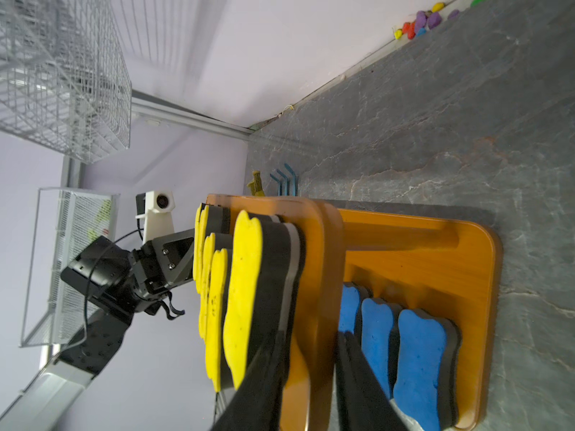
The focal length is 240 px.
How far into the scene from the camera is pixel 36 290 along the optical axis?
1.570 feet

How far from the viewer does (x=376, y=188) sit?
254mm

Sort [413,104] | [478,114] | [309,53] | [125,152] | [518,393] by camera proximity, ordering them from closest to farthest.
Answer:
1. [518,393]
2. [478,114]
3. [413,104]
4. [309,53]
5. [125,152]

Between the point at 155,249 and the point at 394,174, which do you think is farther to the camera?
the point at 155,249

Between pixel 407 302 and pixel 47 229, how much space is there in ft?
2.00

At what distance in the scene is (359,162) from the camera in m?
0.28

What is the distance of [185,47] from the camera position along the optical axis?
391mm

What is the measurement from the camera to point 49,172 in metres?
0.56

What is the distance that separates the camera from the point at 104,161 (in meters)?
0.61

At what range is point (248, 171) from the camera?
68.1 centimetres

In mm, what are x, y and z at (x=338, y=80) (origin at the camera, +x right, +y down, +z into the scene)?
(76, -185, 345)

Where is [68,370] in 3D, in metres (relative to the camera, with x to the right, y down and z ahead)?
(-0.288, 0.191, 0.351)

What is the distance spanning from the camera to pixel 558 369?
125 mm

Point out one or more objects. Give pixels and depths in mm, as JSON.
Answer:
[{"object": "yellow erasers", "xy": [244, 291], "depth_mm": 100}]

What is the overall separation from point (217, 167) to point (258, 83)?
0.33 m

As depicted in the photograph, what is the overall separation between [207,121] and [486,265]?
0.69m

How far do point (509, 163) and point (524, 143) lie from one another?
0.01 m

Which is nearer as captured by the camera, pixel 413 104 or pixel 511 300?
pixel 511 300
